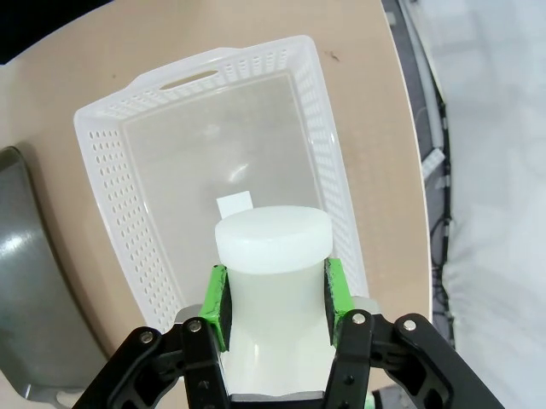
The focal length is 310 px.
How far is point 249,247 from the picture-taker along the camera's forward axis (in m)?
0.125

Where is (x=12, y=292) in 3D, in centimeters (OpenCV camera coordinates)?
(-39.0, 12.1, 32.9)

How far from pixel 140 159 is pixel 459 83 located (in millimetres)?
1044

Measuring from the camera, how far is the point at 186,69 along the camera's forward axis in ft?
0.719

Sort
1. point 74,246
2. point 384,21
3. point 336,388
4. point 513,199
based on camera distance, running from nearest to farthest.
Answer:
point 336,388, point 384,21, point 74,246, point 513,199

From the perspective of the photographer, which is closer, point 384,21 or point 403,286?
point 384,21

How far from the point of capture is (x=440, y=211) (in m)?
1.194

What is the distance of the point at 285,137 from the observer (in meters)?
0.309

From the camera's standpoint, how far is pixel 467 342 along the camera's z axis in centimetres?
131.2

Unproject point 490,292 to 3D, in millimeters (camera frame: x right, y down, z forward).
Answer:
(944, 351, 1078)

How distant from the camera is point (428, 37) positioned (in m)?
0.891

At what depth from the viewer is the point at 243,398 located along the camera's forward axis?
0.079m

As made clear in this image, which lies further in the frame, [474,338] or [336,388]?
[474,338]

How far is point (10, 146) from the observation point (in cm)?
26.1

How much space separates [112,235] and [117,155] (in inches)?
3.44

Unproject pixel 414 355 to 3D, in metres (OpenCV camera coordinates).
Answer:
(0.048, 0.049, 0.090)

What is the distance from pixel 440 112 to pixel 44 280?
4.251ft

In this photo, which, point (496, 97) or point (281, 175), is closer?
point (281, 175)

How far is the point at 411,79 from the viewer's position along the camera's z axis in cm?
101.8

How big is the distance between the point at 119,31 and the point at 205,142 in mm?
166

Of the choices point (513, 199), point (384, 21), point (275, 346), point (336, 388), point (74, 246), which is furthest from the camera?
point (513, 199)

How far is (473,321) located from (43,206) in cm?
167.1

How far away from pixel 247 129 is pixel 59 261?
0.287 metres
